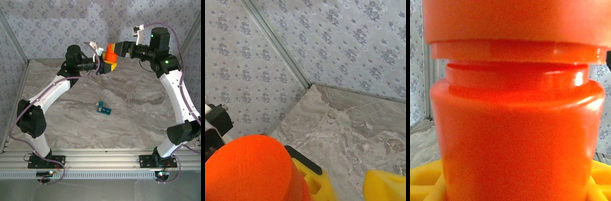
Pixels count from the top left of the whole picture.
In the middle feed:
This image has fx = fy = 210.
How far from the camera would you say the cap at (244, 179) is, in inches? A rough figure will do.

4 in

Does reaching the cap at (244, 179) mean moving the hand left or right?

Left

